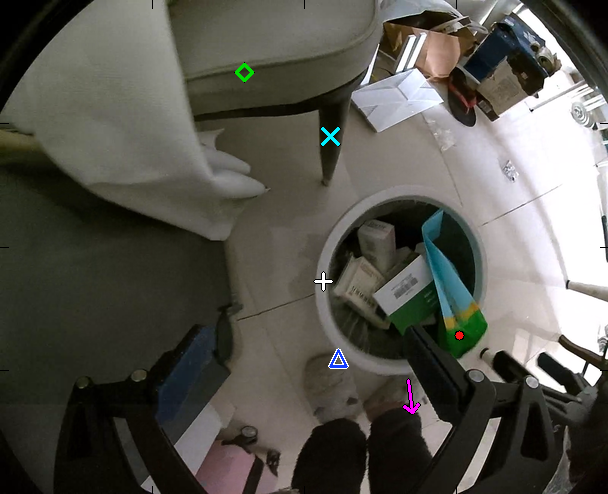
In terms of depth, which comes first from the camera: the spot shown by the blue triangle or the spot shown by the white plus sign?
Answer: The spot shown by the white plus sign
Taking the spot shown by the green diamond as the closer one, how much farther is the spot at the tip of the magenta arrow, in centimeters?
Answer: Around 33.8 cm
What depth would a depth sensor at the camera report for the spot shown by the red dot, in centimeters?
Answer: Around 21.8 cm
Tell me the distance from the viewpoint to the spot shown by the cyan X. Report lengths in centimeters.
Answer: Around 25.7 cm
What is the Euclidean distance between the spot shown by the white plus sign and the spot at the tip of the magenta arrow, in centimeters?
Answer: Around 46.6 cm
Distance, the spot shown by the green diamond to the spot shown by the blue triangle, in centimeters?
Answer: Around 57.1 cm
